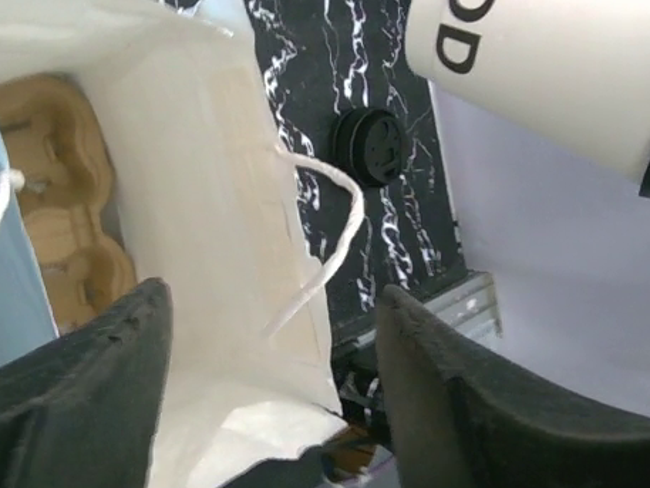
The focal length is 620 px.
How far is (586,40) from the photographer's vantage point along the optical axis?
202 millimetres

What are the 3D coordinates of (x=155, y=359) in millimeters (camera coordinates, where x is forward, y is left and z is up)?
(130, 36, -25)

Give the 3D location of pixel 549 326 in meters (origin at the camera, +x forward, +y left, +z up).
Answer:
(0.802, -0.282, -0.104)

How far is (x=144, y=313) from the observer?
119mm

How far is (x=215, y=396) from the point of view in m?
0.339

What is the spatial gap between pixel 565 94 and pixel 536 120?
0.018 metres

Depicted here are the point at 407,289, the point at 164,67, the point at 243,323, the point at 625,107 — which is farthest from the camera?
the point at 407,289

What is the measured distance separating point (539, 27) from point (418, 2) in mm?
50

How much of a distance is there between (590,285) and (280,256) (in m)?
0.552

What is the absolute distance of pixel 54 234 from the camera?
0.422m

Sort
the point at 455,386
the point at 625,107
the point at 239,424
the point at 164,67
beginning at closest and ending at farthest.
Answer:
the point at 455,386 → the point at 625,107 → the point at 239,424 → the point at 164,67

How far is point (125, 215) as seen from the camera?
443mm

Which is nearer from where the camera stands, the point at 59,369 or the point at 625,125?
the point at 59,369

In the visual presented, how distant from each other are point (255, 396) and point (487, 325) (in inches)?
23.01

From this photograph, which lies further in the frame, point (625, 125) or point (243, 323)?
point (243, 323)

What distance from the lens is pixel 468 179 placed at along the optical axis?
0.809 metres

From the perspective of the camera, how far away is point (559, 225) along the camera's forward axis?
74.8cm

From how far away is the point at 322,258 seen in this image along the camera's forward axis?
2.136 ft

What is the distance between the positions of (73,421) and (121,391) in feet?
0.079

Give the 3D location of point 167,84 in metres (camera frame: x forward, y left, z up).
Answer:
(0.328, 0.087, 0.087)

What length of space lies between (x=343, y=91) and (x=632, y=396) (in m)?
0.491

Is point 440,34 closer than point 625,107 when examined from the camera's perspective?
No

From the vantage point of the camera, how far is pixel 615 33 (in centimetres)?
19.6
